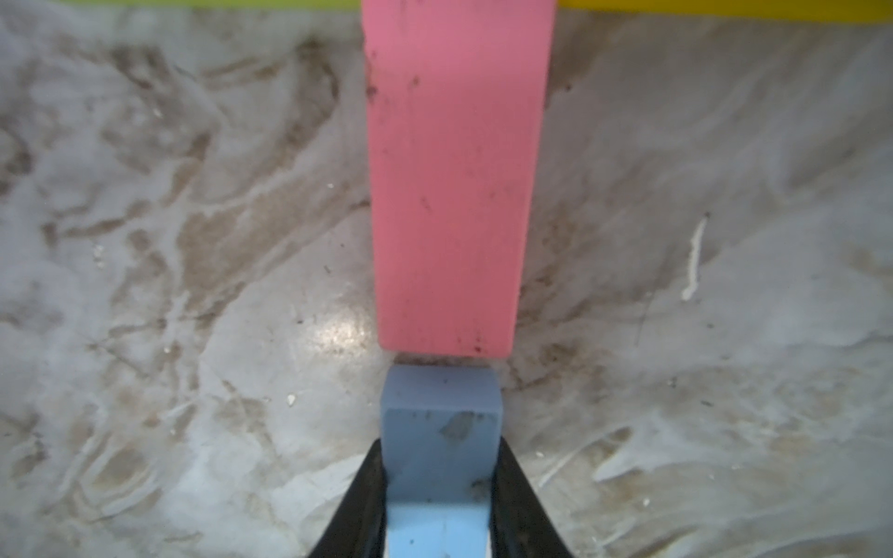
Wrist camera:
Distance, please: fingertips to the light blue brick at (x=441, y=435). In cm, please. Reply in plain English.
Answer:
The Euclidean distance from the gripper fingertips to the light blue brick at (x=441, y=435) is 2.7 cm.
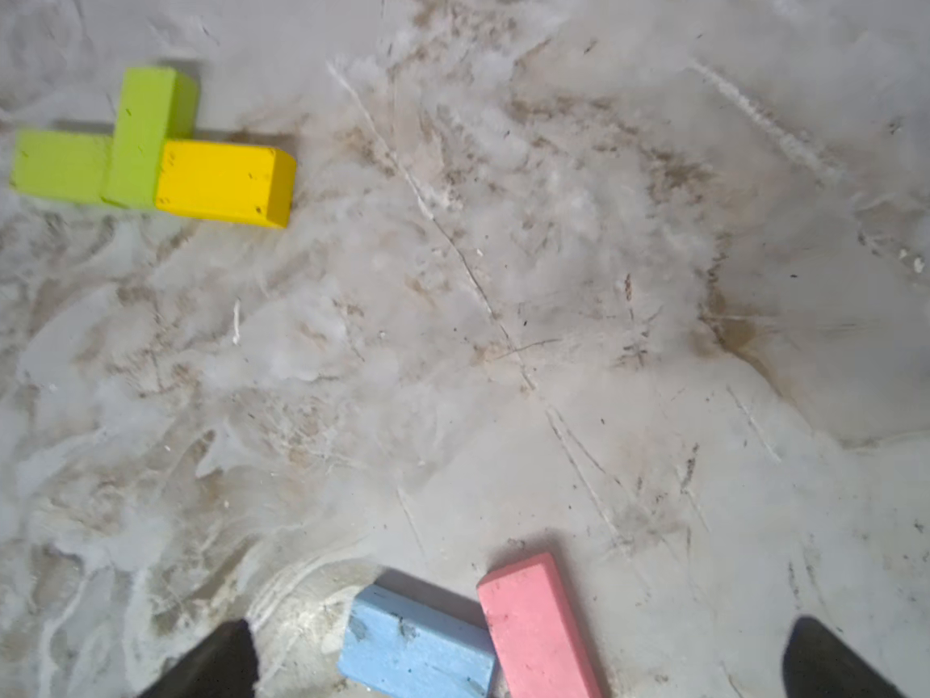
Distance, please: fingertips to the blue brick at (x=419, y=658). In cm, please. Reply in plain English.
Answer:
The Euclidean distance from the gripper fingertips to the blue brick at (x=419, y=658) is 13.1 cm.
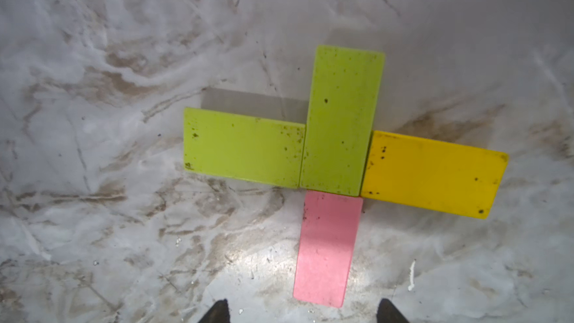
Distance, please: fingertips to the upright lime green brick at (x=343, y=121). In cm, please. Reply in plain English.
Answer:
The Euclidean distance from the gripper fingertips to the upright lime green brick at (x=343, y=121) is 8.0 cm.
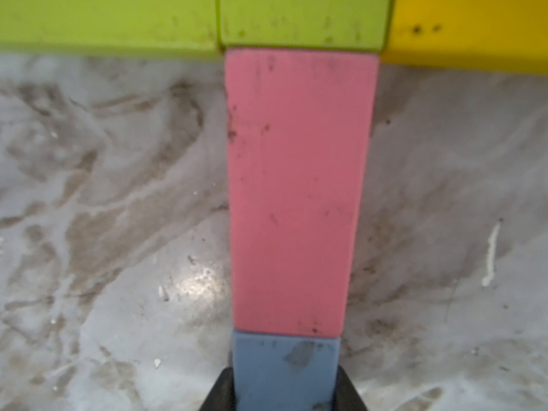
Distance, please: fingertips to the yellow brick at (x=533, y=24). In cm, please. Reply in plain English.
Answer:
The Euclidean distance from the gripper fingertips to the yellow brick at (x=533, y=24) is 10.5 cm.
